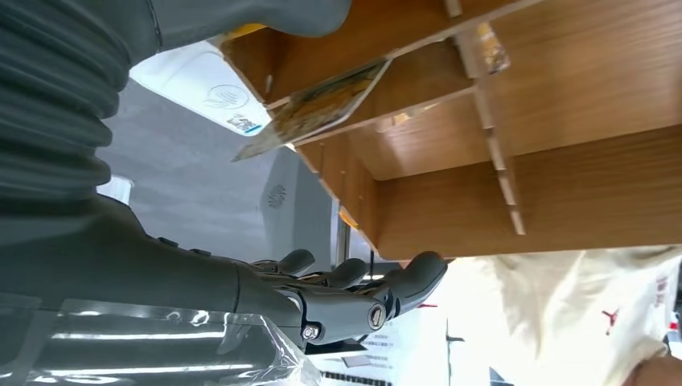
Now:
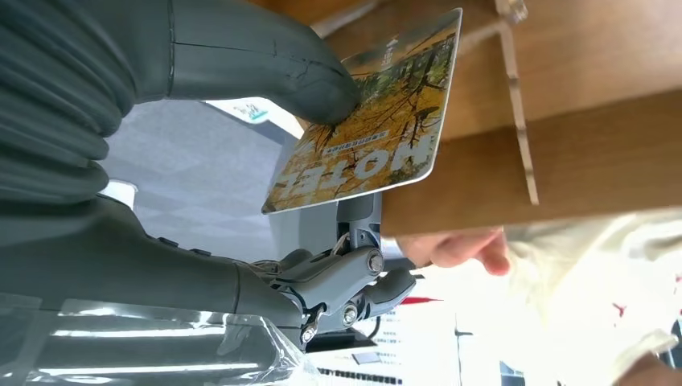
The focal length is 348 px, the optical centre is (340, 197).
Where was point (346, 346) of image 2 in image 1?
[337, 349]
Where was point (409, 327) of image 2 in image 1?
[401, 331]
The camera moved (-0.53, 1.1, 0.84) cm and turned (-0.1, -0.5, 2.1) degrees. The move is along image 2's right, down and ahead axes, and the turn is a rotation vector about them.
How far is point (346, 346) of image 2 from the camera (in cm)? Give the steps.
Match in image 1: (337, 349)
Lens distortion: small
With the camera's turn undone = (337, 349) rotated by (0.1, 0.5, -2.1) degrees = (346, 348)
Shift in y = 348 - 346 = 2 px, too small to triangulate
Estimated depth ≈ 110.2 cm
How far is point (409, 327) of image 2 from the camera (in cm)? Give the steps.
Match in image 1: (401, 331)
Lens distortion: small
With the camera's turn undone = (401, 331) rotated by (0.1, 0.5, -2.1) degrees = (409, 328)
Shift in y = 328 - 327 = 1 px, too small to triangulate
Estimated depth ≈ 495.1 cm
